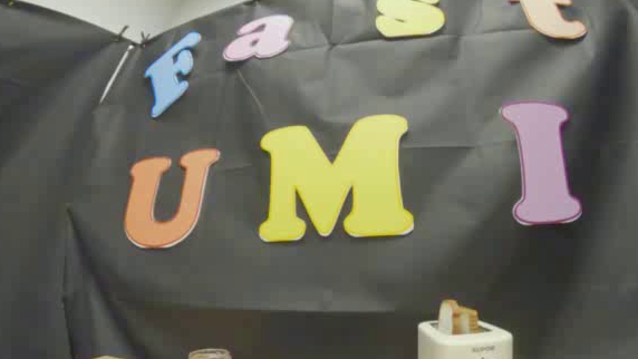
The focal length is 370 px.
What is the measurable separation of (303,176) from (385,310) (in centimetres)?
39.5

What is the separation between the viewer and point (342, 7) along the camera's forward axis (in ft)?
3.530

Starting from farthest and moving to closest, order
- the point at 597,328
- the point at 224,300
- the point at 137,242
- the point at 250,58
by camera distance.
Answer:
the point at 250,58
the point at 137,242
the point at 224,300
the point at 597,328

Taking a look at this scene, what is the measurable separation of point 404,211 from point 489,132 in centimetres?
28.7

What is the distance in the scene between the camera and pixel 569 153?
0.649 meters

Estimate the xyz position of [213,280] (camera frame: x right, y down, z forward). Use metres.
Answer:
(-0.266, 0.265, 0.817)

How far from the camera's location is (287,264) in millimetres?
778

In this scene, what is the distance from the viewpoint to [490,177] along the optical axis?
0.698 metres

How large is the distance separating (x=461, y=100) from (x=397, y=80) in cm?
17.8

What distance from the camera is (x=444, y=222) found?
700mm

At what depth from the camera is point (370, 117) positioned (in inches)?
33.84

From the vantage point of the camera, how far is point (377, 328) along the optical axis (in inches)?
26.63

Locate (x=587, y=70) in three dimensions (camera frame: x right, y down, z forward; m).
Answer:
(0.635, -0.362, 0.678)

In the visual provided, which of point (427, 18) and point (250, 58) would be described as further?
point (250, 58)

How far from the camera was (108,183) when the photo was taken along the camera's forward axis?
1.096m

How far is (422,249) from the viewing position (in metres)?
0.698

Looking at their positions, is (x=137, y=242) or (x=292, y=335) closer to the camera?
(x=292, y=335)

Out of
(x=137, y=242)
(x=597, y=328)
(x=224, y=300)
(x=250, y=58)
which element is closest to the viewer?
(x=597, y=328)

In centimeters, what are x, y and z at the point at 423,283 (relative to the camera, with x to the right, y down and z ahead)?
(21.2, 23.9, 67.5)

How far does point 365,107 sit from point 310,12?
527 millimetres

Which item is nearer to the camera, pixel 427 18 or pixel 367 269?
pixel 367 269

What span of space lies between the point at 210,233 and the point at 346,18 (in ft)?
2.734

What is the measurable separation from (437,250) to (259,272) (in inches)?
15.95
